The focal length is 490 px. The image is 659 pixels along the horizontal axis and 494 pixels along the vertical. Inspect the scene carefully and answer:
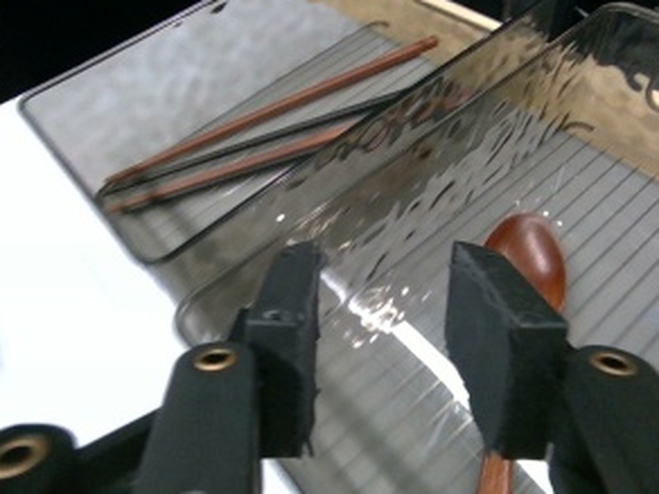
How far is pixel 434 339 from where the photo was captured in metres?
0.231

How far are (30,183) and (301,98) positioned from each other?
0.195m

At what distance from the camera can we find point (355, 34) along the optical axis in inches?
14.93

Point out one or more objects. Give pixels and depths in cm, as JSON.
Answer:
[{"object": "chopsticks", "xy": [280, 134], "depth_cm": 32.1}]

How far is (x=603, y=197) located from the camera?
265 millimetres

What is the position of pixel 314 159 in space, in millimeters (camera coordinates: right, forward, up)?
(-6, 204, 37)

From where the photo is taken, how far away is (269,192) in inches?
7.80

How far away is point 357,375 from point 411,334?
1.28 inches

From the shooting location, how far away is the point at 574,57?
0.253 metres

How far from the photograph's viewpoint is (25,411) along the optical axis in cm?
23.9

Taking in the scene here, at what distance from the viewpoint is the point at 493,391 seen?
80 millimetres

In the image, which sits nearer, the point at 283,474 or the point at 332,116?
the point at 283,474

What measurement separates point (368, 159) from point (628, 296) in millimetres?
137

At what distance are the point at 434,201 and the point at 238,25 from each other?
0.583ft

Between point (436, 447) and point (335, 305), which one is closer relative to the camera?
point (436, 447)

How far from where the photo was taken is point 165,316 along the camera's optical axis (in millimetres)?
259

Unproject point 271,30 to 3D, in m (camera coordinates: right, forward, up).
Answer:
(-0.039, 0.335, 0.149)

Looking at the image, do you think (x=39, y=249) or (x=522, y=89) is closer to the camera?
(x=522, y=89)
